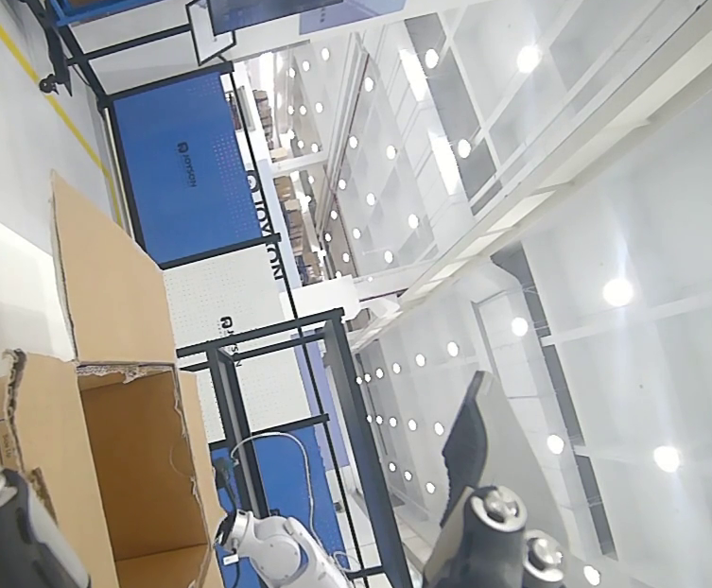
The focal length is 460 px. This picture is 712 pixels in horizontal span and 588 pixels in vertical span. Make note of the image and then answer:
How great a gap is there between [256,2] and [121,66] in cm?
134.8

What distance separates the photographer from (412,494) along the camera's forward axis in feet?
22.884

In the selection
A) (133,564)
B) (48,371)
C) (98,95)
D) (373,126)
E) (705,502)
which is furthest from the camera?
(373,126)

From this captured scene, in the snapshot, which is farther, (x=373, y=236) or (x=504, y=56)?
(x=373, y=236)

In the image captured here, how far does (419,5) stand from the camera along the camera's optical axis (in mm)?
4095

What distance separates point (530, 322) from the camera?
616.4cm

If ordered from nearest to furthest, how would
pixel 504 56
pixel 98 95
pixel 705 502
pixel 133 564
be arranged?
pixel 133 564 → pixel 98 95 → pixel 705 502 → pixel 504 56

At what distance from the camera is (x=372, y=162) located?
6.858 metres

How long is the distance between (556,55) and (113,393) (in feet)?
19.775

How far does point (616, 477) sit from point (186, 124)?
18.719 ft

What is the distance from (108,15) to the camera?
9.885ft

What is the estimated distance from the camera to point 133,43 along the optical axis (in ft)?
10.136

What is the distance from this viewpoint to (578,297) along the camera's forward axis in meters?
5.684

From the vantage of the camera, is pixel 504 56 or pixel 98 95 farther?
pixel 504 56

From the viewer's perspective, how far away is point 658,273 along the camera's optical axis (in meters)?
4.997

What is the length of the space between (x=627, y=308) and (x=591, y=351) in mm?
640

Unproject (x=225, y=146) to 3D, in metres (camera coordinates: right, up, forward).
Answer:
(-1.044, 1.200, 3.693)

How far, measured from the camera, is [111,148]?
355.3cm

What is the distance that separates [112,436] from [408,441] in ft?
23.062

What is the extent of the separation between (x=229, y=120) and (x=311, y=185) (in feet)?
8.645

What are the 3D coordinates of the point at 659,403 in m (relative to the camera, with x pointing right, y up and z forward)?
(2.935, -1.073, 4.881)

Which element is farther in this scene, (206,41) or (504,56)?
(504,56)

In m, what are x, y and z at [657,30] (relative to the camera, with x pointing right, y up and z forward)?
(2.685, 2.351, 4.805)
